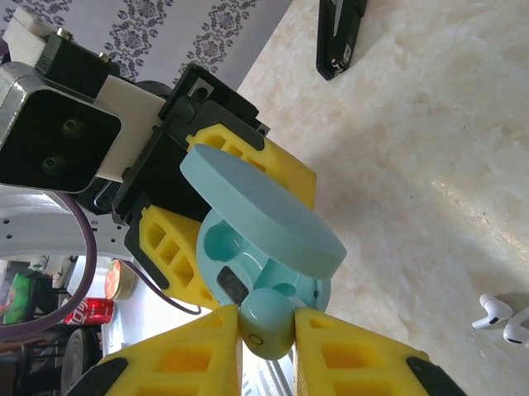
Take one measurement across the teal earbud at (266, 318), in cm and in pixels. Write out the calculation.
Actual span ≈ 1.9 cm
Endpoints: (266, 288), (266, 359)
Apparent span = 359 − 288 = 71 px
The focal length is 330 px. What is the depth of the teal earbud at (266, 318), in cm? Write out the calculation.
Depth = focal length × actual span ÷ apparent span = 330 × 1.9 ÷ 71 = 8.8 cm
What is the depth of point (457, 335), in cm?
27.8
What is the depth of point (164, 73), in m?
0.636
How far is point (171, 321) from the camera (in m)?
0.633
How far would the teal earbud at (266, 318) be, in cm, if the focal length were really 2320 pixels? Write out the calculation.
Depth = focal length × actual span ÷ apparent span = 2320 × 1.9 ÷ 71 = 62.1 cm
